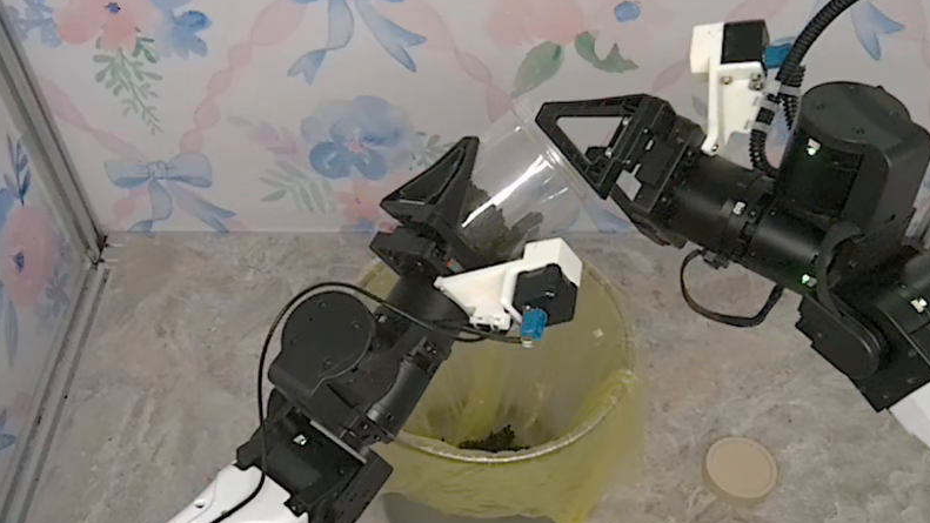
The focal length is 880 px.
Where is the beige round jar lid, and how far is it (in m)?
(741, 468), 0.994 m
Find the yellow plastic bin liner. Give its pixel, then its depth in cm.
(520, 431), 96.8 cm
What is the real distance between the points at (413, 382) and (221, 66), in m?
0.64
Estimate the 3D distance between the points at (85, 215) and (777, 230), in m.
0.99
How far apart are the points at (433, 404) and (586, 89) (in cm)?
44.4
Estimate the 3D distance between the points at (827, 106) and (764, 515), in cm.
61.7
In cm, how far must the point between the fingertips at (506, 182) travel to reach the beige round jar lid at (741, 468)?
52.4
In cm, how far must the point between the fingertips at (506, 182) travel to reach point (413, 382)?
16.6
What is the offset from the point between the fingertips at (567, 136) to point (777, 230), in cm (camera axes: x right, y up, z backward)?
11.4, -7.8, 9.7
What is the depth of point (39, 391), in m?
1.13
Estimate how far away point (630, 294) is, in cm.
118.2
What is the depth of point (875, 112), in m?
0.47
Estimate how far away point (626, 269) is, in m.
1.21
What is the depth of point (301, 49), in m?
1.04
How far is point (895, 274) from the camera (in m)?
0.50
